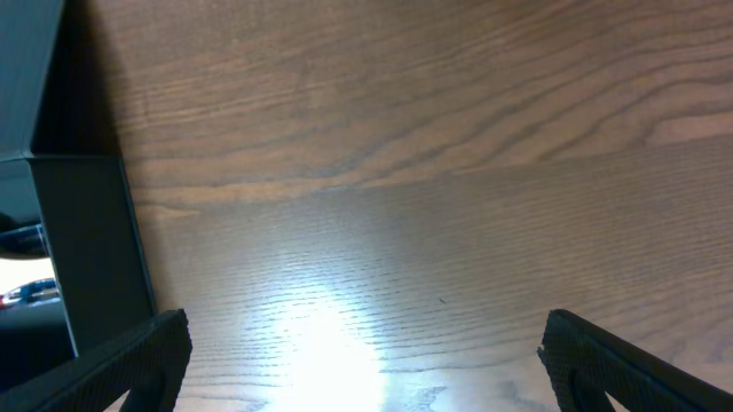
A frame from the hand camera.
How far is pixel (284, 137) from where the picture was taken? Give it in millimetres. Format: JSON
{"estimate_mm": 304}
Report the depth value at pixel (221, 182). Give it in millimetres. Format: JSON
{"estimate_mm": 314}
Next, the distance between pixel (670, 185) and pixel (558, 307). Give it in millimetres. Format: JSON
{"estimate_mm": 125}
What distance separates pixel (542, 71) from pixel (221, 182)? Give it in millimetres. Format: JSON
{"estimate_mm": 270}
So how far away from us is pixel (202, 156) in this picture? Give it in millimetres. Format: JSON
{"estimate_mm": 313}
